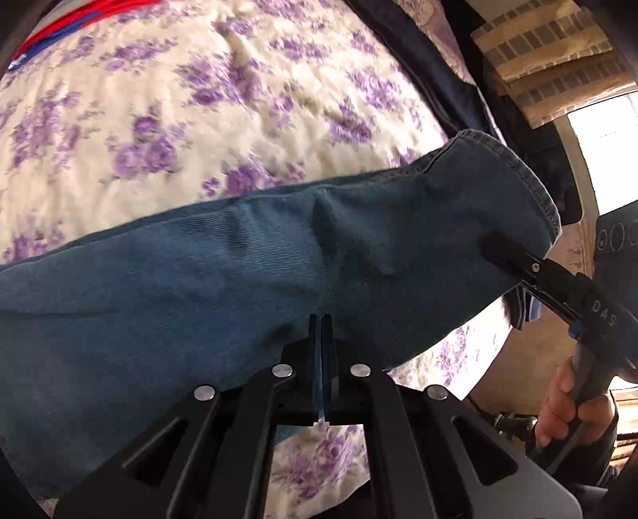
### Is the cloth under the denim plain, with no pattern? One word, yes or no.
No

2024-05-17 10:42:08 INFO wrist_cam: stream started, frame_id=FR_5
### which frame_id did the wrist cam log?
The wrist cam logged frame_id FR_5.

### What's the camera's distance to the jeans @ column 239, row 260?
Approx. 118 mm.

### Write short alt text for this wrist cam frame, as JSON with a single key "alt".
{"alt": "Black grippers over a blue denim garment leg laid on a cream cloth with purple flowers"}

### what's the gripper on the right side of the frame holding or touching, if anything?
Its tip is touching the end of the blue denim leg.

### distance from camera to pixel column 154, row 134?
Approx. 105 mm.

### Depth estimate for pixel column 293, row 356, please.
Approx. 88 mm.

